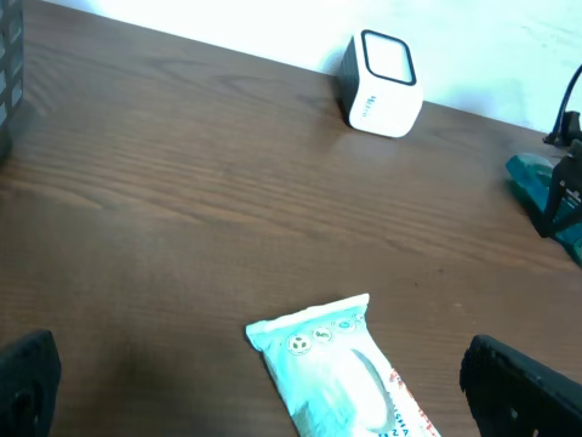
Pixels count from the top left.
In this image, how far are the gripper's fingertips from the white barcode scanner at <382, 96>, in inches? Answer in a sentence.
Measured at the fingertips, my distance to the white barcode scanner at <382, 96> is 16.9 in.
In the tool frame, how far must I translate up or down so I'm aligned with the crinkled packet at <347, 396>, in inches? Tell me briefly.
Shift 4.0 in down.
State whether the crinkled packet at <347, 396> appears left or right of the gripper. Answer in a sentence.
From the hand's current position, the crinkled packet at <347, 396> is to the right.
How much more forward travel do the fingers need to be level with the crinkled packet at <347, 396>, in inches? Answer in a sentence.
To be level with the crinkled packet at <347, 396>, the gripper must still advance 2.9 in.
